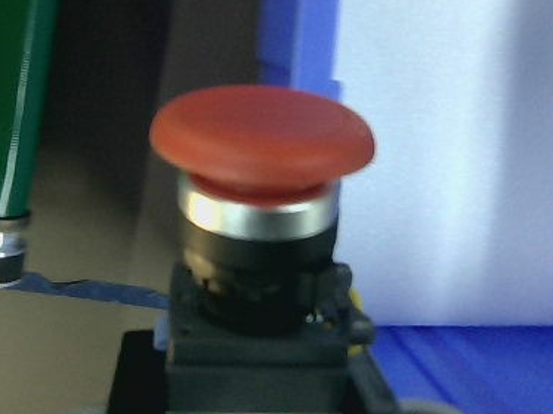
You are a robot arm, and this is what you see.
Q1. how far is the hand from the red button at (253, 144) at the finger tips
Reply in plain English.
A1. Distance from the claw tips to the red button at (253, 144) is estimated at 6.7 cm.

